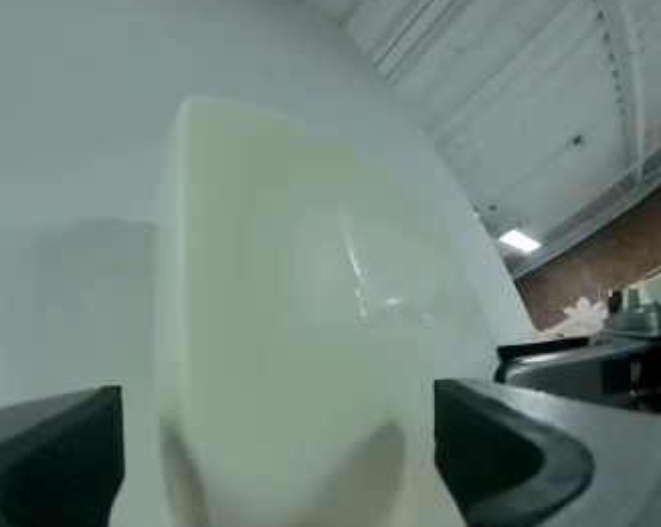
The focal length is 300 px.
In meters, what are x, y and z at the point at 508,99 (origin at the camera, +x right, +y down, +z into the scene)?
(1.370, -1.201, 1.990)

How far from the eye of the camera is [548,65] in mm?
1747

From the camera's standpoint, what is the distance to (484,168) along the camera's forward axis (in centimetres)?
271.3

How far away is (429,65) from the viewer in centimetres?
161.1

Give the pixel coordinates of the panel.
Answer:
(290, 398)

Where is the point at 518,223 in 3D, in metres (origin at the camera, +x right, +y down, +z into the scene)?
(2.744, -0.555, 4.141)

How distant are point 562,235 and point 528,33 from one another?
14.189ft

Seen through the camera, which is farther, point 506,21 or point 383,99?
point 506,21

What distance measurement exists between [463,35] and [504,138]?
1199 mm

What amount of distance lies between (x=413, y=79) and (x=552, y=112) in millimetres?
1494

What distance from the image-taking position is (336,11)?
1.195 meters

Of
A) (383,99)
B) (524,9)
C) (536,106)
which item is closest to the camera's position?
(383,99)

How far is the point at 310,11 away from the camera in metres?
1.081

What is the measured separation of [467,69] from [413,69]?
1.320ft

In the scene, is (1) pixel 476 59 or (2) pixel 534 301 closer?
(1) pixel 476 59

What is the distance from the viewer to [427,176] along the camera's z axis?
2.332 ft

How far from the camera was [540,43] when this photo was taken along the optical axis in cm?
156.5

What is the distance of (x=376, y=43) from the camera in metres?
1.409
